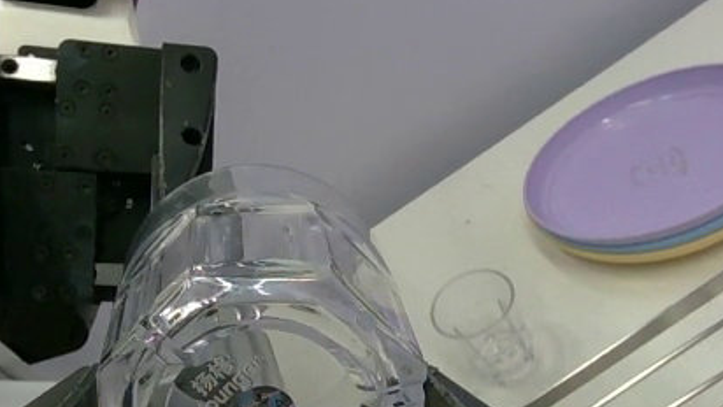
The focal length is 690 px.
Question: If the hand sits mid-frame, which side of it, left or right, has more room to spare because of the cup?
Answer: left

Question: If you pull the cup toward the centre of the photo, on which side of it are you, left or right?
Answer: left

